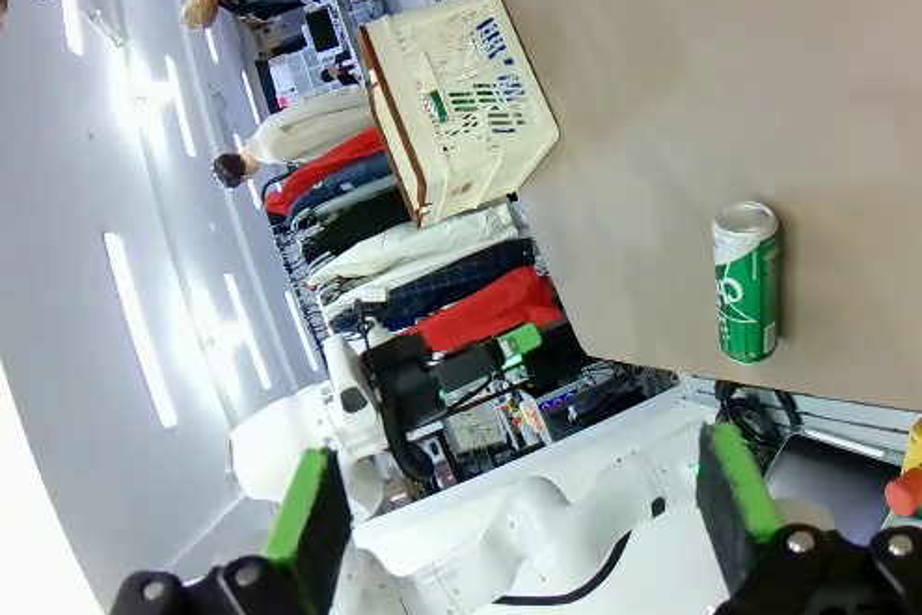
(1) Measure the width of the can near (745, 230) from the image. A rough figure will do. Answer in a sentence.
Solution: Edge to edge, the can near (745, 230) spans 5 centimeters.
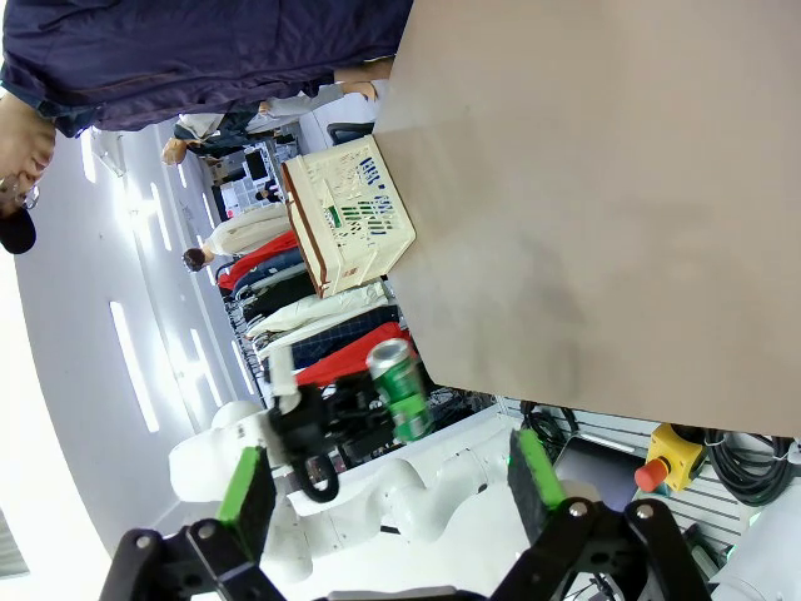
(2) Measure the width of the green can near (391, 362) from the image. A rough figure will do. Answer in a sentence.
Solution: Edge to edge, the green can near (391, 362) spans 5 centimeters.
